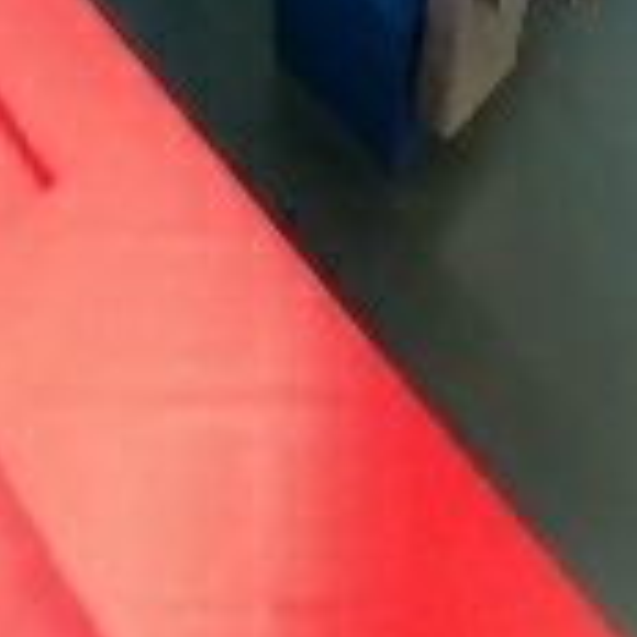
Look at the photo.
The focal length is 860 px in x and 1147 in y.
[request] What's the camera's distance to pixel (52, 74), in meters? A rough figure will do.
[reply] About 0.09 meters.
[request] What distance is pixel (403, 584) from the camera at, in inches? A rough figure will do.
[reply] About 3 inches from the camera.
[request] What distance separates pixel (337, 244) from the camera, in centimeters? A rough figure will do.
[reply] That's 15 centimeters.
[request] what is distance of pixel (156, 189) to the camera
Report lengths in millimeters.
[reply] Roughly 88 millimeters.
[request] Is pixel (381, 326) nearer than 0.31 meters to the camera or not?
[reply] yes
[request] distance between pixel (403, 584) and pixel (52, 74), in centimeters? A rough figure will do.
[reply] Just about 5 centimeters.
